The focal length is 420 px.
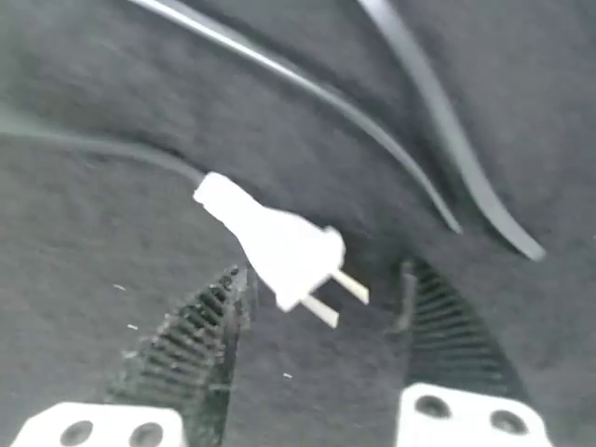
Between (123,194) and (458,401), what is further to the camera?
(123,194)

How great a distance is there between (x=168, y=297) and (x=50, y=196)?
4.4 centimetres

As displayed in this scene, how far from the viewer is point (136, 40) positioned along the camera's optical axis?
0.311 ft

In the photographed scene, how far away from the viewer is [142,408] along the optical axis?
0.076 m

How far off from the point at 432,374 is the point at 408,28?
0.073 meters

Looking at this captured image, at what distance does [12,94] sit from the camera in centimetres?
10.3

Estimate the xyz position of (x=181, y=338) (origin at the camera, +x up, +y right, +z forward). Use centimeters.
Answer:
(-2.6, -2.9, 9.5)

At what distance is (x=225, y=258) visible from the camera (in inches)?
4.87

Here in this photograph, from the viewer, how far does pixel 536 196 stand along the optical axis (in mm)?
109

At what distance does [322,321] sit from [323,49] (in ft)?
0.270

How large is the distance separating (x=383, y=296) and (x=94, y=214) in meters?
0.087

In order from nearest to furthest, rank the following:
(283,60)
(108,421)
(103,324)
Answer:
(108,421) < (283,60) < (103,324)

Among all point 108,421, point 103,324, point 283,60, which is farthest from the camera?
point 103,324

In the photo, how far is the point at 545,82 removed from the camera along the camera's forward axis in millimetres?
95

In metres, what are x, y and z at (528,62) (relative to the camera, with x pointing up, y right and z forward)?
(0.036, 0.049, 0.093)

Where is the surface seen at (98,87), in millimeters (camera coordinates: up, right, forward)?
(33, -50, 101)

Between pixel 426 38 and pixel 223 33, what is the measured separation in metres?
0.044

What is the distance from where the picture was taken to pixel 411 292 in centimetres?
10.8

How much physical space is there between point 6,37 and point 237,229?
7.0cm

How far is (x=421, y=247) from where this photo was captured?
119 millimetres

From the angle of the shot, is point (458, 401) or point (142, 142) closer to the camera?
point (458, 401)

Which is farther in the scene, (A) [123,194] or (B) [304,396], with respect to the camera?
(B) [304,396]

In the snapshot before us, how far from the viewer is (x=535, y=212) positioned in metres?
0.112
